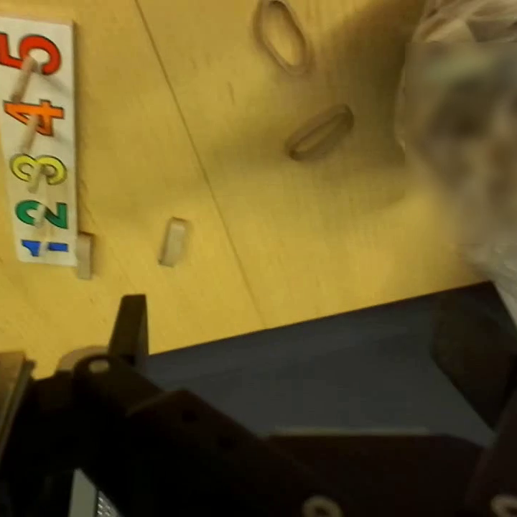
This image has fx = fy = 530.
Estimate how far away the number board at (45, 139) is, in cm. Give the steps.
Real size ≈ 5.4 cm
Edge pixels: (1, 141), (75, 138)
Size in the image = √((75 - 1)² + (141 - 138)²) = 74 px
Depth = focal length × real size / size in the image = 530 × 5.4 / 74 = 38.7 cm
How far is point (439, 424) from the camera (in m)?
0.504
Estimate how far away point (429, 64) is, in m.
0.234
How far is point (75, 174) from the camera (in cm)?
41.7
